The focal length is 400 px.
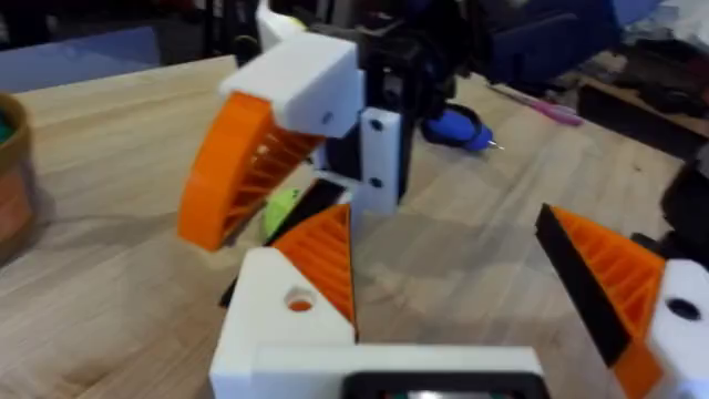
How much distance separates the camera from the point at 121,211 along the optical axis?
382 millimetres

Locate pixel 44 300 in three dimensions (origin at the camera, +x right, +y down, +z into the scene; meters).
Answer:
(-0.225, 0.071, 0.296)

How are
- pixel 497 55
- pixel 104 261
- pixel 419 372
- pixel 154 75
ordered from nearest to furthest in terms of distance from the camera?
pixel 419 372, pixel 497 55, pixel 104 261, pixel 154 75

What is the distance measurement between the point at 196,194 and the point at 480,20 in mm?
209

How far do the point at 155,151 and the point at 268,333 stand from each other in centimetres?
43.2

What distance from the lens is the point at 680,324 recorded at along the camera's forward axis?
4.13 inches

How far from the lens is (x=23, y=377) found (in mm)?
254

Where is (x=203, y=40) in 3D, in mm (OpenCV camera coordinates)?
(-1038, -1144, 2829)

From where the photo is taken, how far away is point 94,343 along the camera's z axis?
0.917 feet

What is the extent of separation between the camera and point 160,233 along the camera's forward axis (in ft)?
1.214

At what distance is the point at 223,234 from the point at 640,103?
1.983 meters

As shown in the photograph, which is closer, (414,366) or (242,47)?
(414,366)

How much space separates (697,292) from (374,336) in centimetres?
24.8

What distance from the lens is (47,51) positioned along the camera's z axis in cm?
126.1

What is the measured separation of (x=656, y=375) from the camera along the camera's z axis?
3.93 inches

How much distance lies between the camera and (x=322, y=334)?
98 millimetres

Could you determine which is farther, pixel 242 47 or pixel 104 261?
pixel 104 261

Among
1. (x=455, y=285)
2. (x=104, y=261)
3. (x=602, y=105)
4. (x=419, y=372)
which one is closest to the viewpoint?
(x=419, y=372)

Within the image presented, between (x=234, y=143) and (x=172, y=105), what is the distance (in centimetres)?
47.8

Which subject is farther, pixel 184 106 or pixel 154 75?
pixel 154 75

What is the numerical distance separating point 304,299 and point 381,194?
12.1 centimetres

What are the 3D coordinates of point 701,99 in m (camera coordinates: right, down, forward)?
(1.400, -0.417, 1.611)

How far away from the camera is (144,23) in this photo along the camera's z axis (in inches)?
121.41
